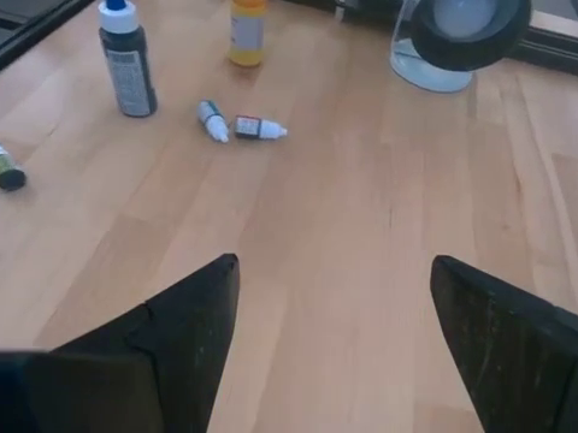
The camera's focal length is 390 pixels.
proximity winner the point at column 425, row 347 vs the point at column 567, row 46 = The point at column 425, row 347.
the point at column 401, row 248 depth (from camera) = 31.5 centimeters.
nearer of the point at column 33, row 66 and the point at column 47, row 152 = The point at column 47, row 152.
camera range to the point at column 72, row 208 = 30.1 centimeters.
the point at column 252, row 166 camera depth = 35.1 centimeters.
